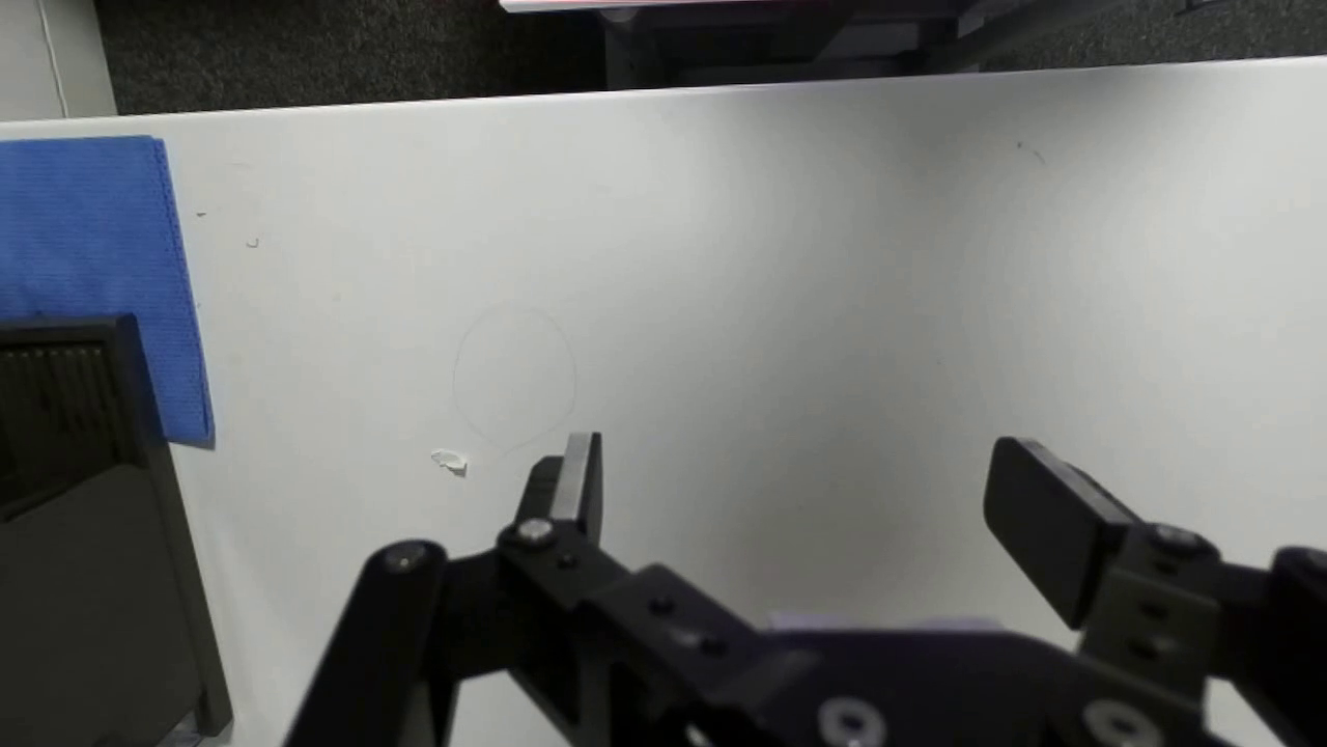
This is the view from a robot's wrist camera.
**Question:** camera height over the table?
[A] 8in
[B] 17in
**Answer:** [B]

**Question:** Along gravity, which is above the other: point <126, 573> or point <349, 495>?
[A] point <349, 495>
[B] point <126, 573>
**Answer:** [B]

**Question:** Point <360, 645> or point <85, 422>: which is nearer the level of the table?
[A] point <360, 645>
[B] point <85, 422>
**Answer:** [B]

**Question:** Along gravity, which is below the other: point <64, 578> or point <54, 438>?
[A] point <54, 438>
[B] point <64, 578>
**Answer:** [A]

